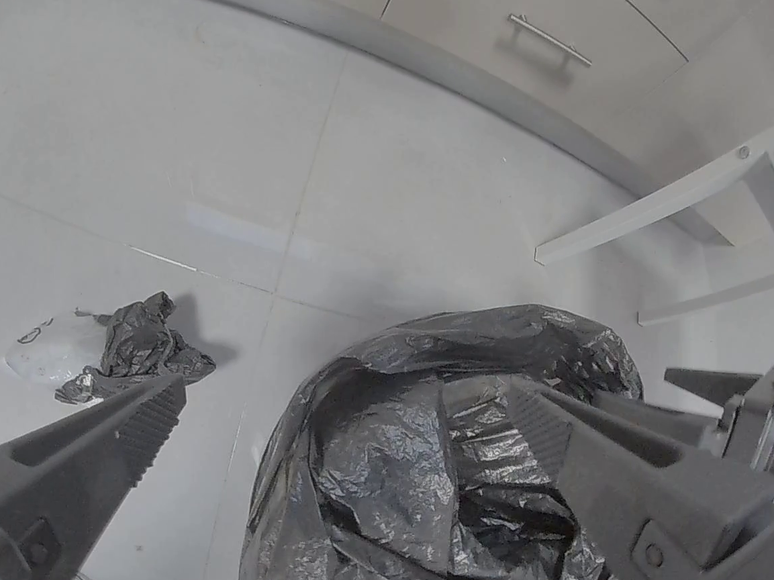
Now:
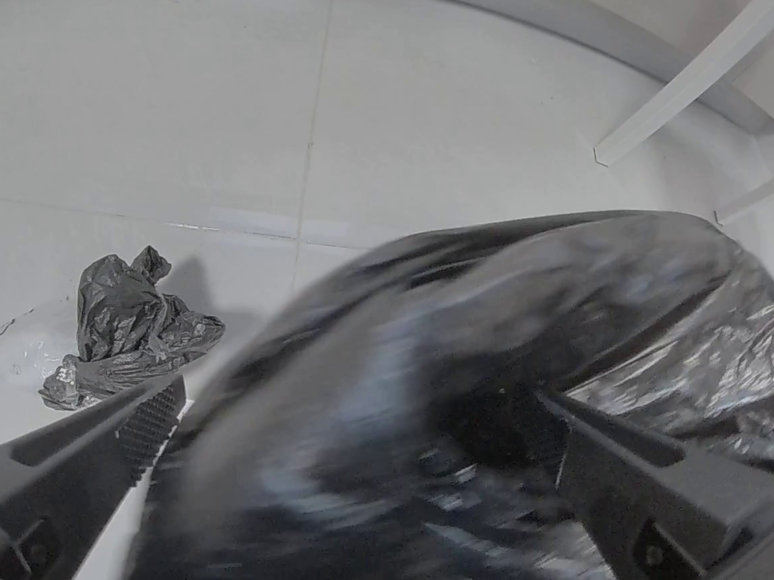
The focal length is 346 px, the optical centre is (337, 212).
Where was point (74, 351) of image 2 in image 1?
[95, 364]
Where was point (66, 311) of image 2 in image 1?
[85, 328]
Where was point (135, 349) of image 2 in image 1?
[147, 372]
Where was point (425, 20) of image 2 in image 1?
[418, 106]
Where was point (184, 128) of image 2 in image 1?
[195, 177]
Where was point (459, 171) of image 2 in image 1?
[414, 256]
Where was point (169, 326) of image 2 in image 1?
[173, 357]
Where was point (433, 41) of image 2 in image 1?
[421, 129]
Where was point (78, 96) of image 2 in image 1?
[102, 120]
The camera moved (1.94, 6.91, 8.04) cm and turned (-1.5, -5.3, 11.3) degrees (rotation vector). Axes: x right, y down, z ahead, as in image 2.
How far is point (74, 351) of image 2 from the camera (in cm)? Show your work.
Match in image 1: (95, 364)
Lens distortion: too large to triangulate
Depth ≈ 19.6 cm
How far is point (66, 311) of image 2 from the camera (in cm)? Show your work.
Match in image 1: (85, 328)
Lens distortion: too large to triangulate
Depth ≈ 21.7 cm
